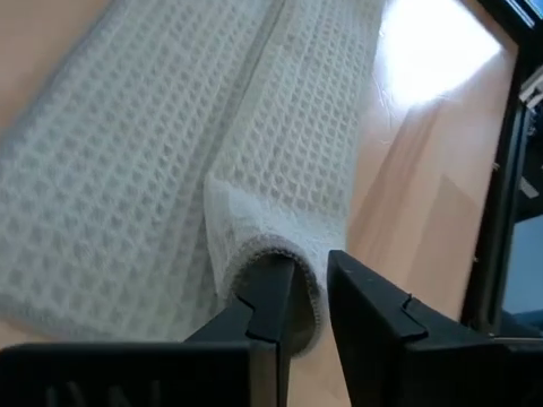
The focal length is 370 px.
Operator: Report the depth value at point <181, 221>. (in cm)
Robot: The estimated depth of point <181, 221> from the camera is 16.5 cm.
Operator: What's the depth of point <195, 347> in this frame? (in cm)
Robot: As far as I can tell, point <195, 347> is 3.5 cm from the camera.
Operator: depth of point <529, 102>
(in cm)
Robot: The distance from the camera to point <529, 102> is 38.9 cm.
